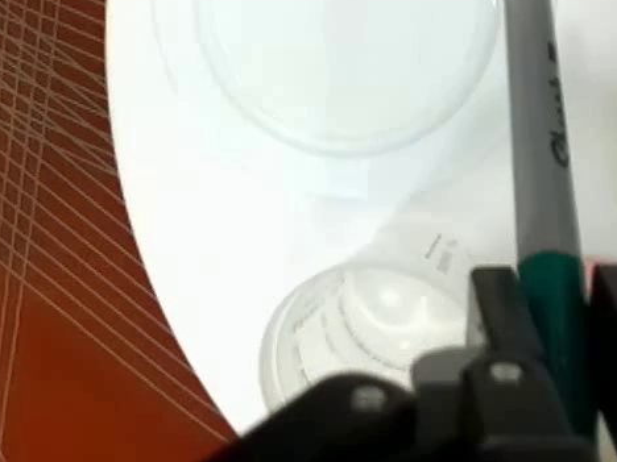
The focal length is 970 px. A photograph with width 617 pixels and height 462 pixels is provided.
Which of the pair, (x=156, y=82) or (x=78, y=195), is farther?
(x=78, y=195)

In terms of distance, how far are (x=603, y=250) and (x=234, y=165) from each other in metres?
0.183

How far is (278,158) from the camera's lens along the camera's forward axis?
0.472 metres

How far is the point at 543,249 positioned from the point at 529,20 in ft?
0.280

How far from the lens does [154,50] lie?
468 mm

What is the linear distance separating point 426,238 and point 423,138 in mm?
49

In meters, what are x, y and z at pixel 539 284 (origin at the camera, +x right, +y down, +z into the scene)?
(0.040, 0.009, 0.164)

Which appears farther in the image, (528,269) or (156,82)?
(156,82)

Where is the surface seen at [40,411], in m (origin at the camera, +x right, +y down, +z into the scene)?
(-0.231, 0.156, 0.859)

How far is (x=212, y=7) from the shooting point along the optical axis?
0.456 meters

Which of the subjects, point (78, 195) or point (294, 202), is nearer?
point (294, 202)

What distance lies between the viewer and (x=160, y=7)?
1.508 feet

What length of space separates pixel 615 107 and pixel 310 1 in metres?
0.147

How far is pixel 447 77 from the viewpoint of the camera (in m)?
0.442

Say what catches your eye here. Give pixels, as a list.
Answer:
- slim grey plastic pen [545, 165]

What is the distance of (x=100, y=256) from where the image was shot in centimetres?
80.5

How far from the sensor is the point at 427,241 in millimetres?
466

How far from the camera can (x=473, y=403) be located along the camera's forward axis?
0.394ft
